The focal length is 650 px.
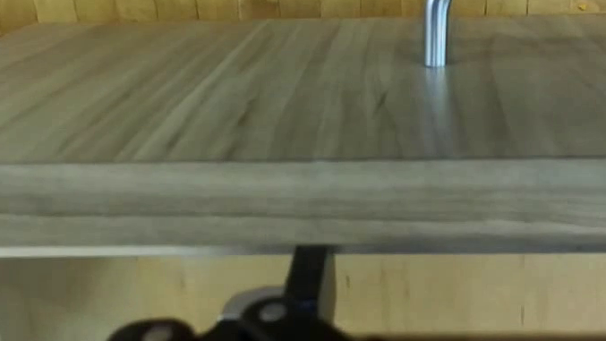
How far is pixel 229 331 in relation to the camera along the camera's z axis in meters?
0.117

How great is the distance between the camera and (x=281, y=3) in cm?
92.0

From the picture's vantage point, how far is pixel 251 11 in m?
0.931

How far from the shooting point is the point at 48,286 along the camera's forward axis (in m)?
0.208

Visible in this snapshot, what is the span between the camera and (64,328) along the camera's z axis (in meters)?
0.215

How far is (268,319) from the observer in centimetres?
11.0

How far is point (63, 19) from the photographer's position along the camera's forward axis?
97.6 cm

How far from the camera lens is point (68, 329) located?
0.217 meters
